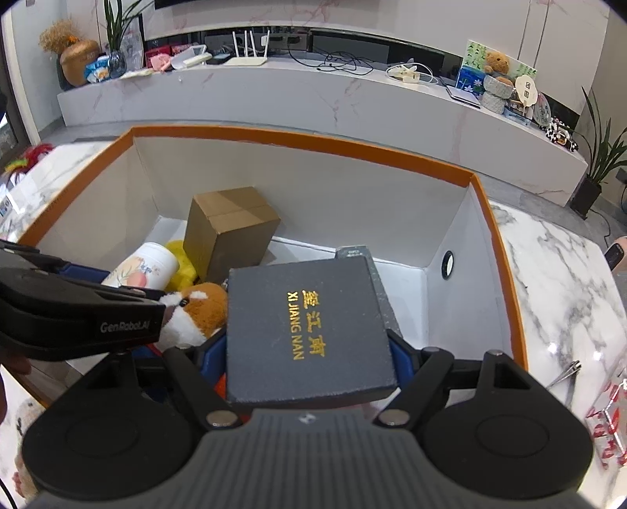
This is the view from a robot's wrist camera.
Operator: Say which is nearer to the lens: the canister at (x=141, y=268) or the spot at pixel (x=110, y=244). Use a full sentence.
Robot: Looking at the canister at (x=141, y=268) and the spot at pixel (x=110, y=244), what sits nearer the lens is the canister at (x=141, y=268).
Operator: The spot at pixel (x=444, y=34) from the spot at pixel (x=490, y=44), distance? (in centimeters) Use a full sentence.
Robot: The direct distance between the spot at pixel (x=444, y=34) and the spot at pixel (x=490, y=44) works out to 23.6 cm.
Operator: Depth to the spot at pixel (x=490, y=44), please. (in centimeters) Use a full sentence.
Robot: Measured from the camera, the spot at pixel (x=490, y=44) is 89.7 cm away.
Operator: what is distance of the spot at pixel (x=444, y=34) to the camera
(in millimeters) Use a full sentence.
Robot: The camera sees the spot at pixel (x=444, y=34) at a depth of 957 mm.
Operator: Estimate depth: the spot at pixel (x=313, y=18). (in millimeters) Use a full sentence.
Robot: From the lens, the spot at pixel (x=313, y=18) is about 1063 mm away.
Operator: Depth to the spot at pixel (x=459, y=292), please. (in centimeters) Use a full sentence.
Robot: From the viewpoint of this photo, the spot at pixel (x=459, y=292) is 19.3 cm away.
